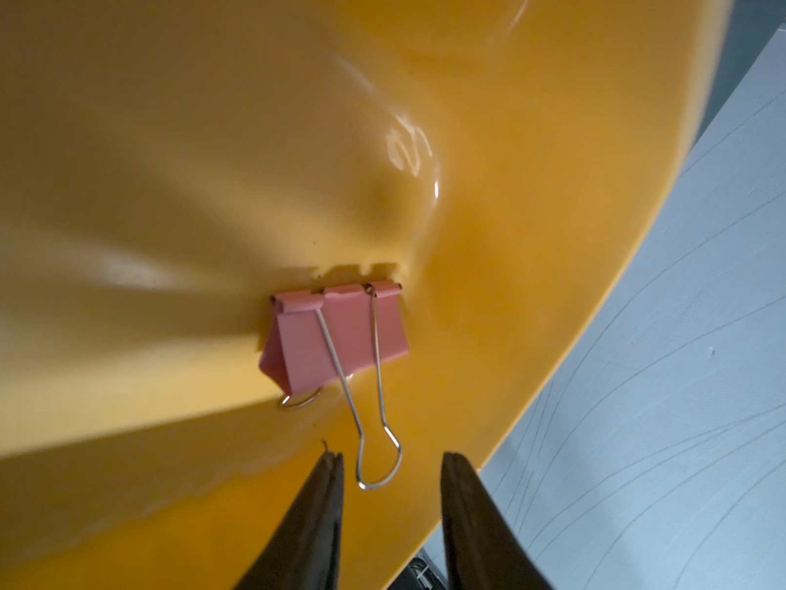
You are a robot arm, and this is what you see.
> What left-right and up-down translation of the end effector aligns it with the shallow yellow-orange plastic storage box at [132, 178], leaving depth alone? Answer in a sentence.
Jog 4.8 cm to the left and 7.7 cm up.
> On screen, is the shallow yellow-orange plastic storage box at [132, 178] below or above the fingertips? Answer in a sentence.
The shallow yellow-orange plastic storage box at [132, 178] appears above the fingertips in the picture.
